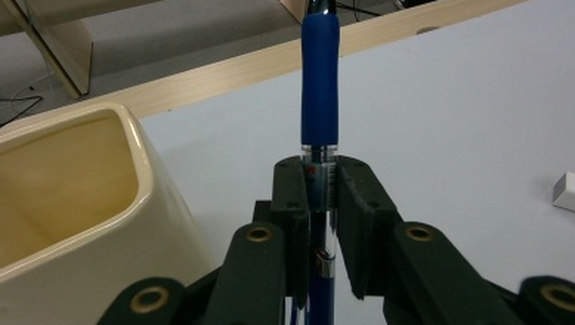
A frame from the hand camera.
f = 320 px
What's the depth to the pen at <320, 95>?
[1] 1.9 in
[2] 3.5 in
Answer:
[2] 3.5 in
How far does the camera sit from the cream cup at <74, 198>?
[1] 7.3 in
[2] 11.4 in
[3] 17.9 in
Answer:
[1] 7.3 in
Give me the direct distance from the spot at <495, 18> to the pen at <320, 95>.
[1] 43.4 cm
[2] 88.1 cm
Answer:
[1] 43.4 cm
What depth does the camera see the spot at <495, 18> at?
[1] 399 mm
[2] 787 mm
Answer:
[1] 399 mm
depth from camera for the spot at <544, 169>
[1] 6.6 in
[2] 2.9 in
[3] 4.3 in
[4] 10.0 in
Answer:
[4] 10.0 in
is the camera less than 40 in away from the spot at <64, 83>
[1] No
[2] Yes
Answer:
[1] No
